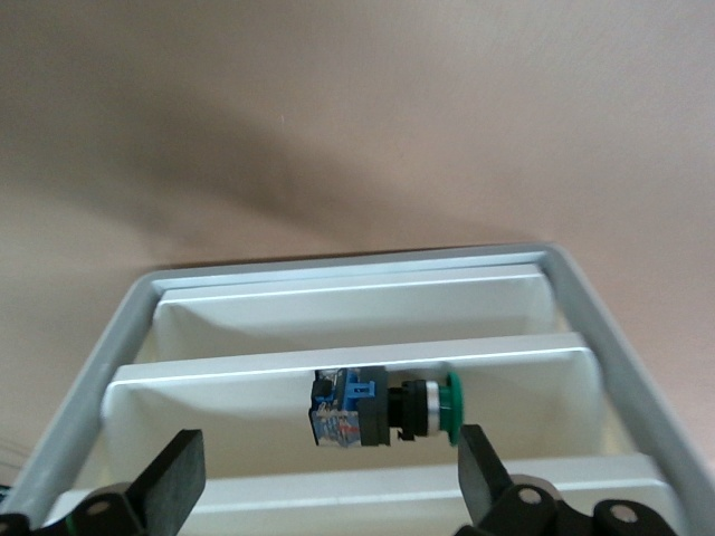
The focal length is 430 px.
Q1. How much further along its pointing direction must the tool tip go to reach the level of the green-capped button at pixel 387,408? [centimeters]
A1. Around 5.2 cm

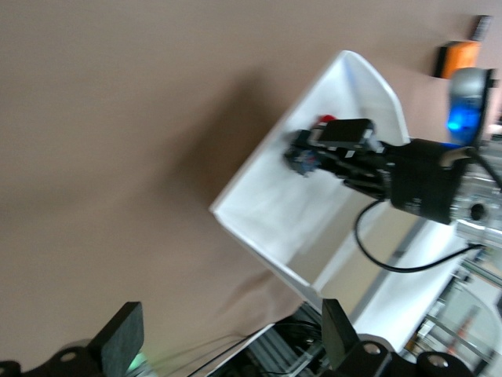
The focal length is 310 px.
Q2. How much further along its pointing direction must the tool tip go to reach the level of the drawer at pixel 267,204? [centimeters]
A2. Around 27.1 cm

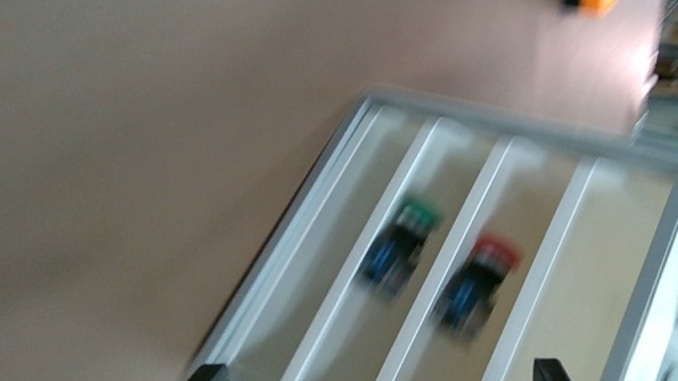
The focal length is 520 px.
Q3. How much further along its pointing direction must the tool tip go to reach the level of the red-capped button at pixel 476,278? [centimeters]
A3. Around 22.0 cm

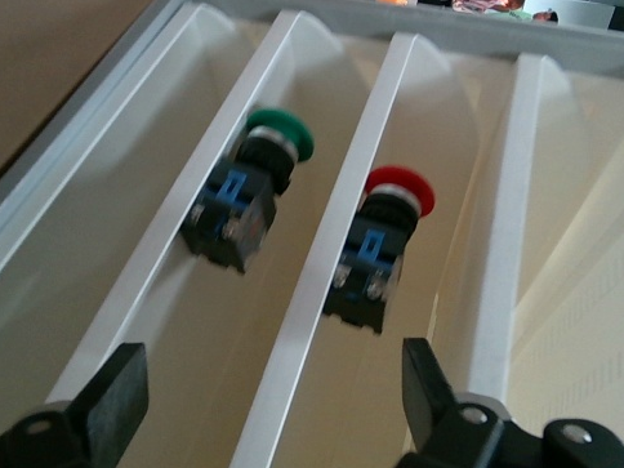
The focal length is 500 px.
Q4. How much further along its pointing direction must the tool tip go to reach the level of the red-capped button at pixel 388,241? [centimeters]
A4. Around 7.0 cm

